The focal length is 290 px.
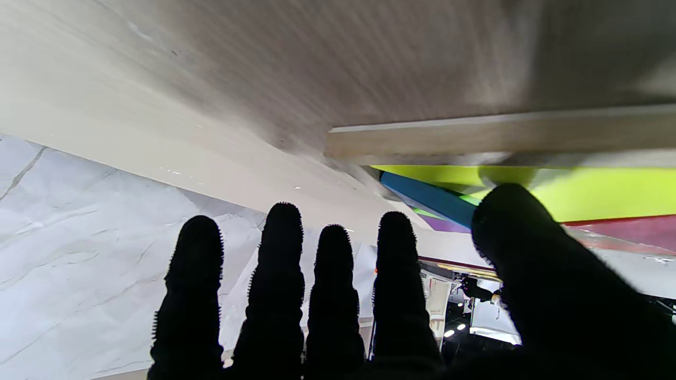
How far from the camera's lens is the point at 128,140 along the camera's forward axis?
7.33 inches

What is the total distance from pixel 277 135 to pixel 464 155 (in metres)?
0.081

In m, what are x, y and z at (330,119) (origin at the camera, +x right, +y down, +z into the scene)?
(0.001, -0.027, 0.104)

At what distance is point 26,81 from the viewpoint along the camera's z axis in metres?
0.119

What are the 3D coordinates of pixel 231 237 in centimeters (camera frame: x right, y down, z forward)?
(-18.2, 8.0, 53.9)

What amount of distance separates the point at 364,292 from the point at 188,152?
38.19 inches

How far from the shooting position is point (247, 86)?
0.300 ft

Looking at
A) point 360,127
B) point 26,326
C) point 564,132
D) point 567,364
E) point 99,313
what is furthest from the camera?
point 99,313

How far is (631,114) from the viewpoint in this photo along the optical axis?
6.5cm

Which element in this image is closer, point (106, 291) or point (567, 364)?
point (567, 364)

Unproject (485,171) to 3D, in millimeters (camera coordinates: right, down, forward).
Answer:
(47, -7, 86)

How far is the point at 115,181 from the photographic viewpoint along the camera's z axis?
0.369 meters

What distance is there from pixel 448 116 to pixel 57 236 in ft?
1.412

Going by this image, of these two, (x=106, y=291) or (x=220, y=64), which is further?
(x=106, y=291)

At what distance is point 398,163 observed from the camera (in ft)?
0.314

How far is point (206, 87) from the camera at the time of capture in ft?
0.319

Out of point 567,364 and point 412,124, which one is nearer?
point 567,364

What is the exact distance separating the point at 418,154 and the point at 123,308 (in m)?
0.465

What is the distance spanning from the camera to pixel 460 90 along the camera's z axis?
7.4 cm

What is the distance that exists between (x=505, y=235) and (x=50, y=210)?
1.431ft

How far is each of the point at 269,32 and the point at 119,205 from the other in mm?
410

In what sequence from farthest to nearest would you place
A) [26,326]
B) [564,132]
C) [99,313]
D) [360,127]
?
[99,313] > [26,326] > [360,127] > [564,132]

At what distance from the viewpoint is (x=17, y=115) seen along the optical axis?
17.4 cm
